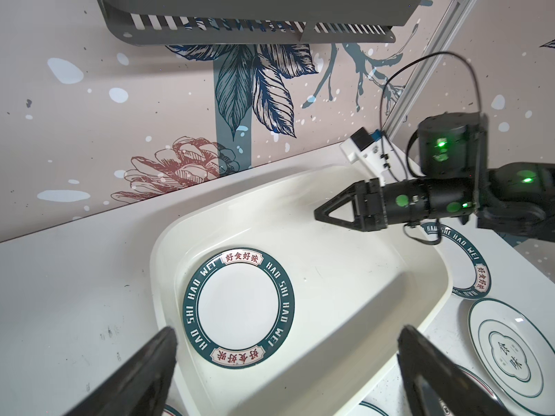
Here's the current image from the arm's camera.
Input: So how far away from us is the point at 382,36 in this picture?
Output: Roughly 36.6 centimetres from the viewpoint.
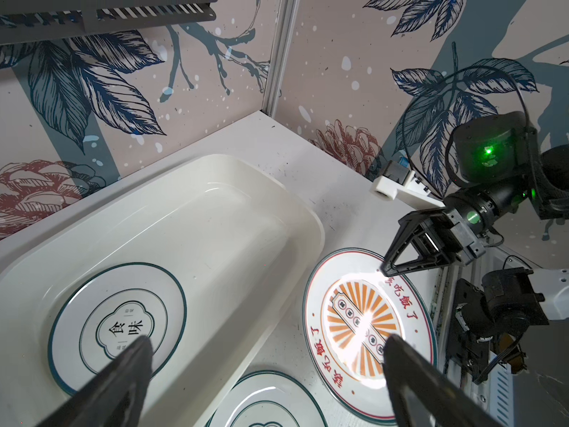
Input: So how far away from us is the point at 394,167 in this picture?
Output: Roughly 34.6 centimetres from the viewpoint.
